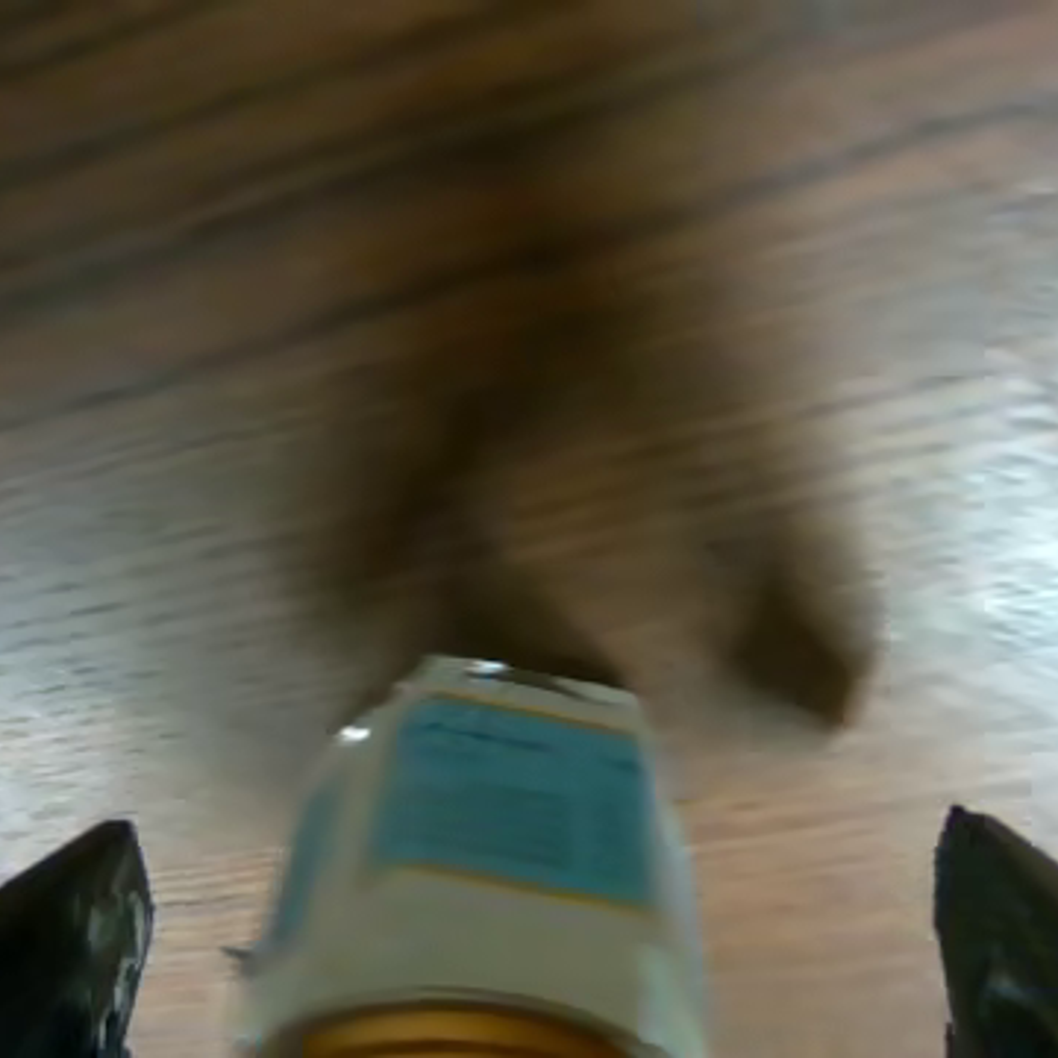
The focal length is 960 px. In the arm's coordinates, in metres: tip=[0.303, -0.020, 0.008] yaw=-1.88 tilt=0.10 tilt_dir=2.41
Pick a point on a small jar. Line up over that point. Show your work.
Small jar: pixel (495, 839)
Spot straight below the gripper: (512, 741)
Gap right in the picture: about -0.001 m
Gap up in the picture: about 0.013 m (measured parallel to the ground, though from here the point appears below the landing spot)
Picture right, in the arm's axes = (cos(yaw), sin(yaw)) = (cos(-1.88), sin(-1.88)) = (-0.304, -0.953)
Picture up, in the arm's axes = (-sin(yaw), cos(yaw)) = (0.953, -0.304)
Move = gap right * picture right + gap up * picture up = -0.001 * (-0.304, -0.953) + 0.013 * (0.953, -0.304) = (0.013, -0.003) m
Target = tip + move = (0.303, -0.020) + (0.013, -0.003) = (0.316, -0.023) m
Distance to move = sqrt(0.013^2 + (-0.003)^2) = 0.013 m
Lined up before the move (within 0.02 m)? 0.013 < 0.02, so yes
